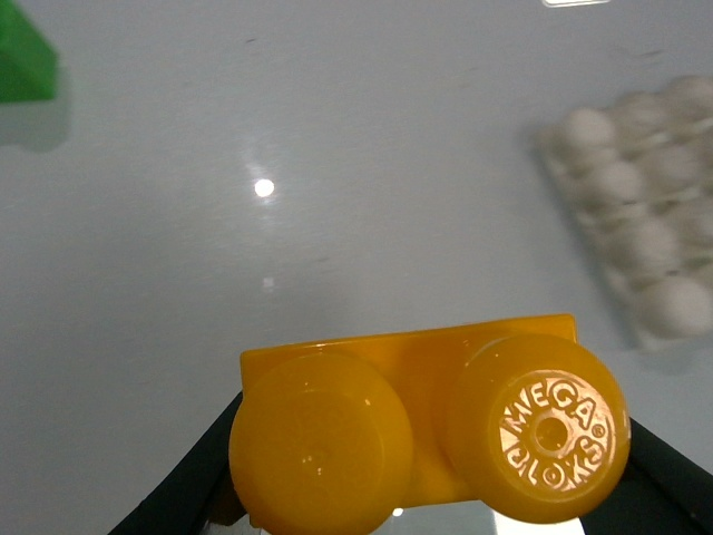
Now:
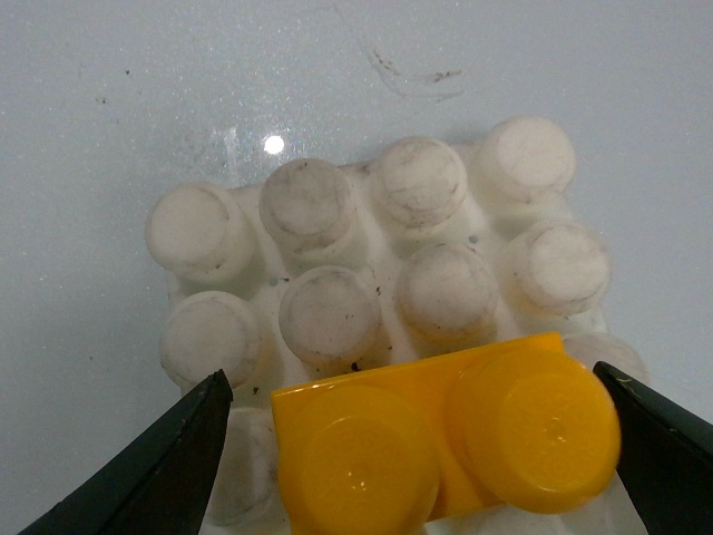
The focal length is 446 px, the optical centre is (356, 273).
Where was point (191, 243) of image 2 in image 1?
[613, 143]
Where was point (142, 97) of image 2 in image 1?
[491, 83]
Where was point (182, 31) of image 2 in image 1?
[500, 44]
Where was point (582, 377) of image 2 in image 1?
moved
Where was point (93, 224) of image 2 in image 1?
[492, 158]
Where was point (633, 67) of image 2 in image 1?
out of view
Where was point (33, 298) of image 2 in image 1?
[473, 203]
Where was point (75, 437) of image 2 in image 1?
[528, 275]
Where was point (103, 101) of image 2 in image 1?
[468, 88]
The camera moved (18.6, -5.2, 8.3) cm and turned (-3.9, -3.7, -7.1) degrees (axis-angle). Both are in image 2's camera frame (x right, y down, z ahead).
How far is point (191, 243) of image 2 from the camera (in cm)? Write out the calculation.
Match in image 1: (613, 143)
Lens distortion: small
Corrected for the turn = (613, 143) rotated by (3.9, 3.7, 7.1) degrees = (676, 140)
Parallax in x = 676 - 191 = 485 px
Pixels from centre = 676 - 356 = 320 px
Depth = (focal length * move right - pixels from centre * move ahead) / parallax = (446 * 18.6 - 320 * 8.3) / 485 = (8295.6 - 2656) / 485 = 5639.6 / 485 = 11.6 cm
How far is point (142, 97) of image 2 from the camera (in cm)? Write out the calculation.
Match in image 1: (491, 83)
Lens distortion: small
Corrected for the turn = (491, 83) rotated by (3.9, 3.7, 7.1) degrees = (554, 62)
Parallax in x = 554 - 142 = 412 px
Pixels from centre = 554 - 356 = 198 px
Depth = (focal length * move right - pixels from centre * move ahead) / parallax = (446 * 18.6 - 198 * 8.3) / 412 = (8295.6 - 1643.4) / 412 = 6652.2 / 412 = 16.1 cm
